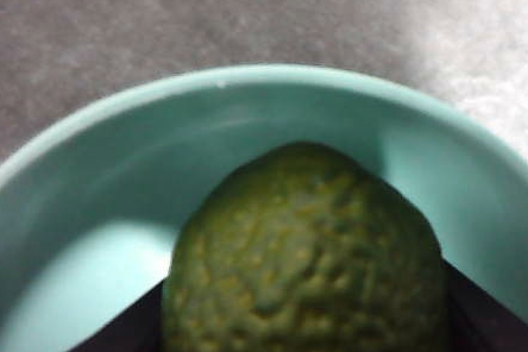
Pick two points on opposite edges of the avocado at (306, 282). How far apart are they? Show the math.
Real size ≈ 4.5 cm
Opposite edges: (165, 282), (445, 282)
Size in pixels = 445 - 165 = 280 px
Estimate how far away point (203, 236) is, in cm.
8.0
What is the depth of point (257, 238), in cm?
7.6
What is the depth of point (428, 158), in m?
0.104
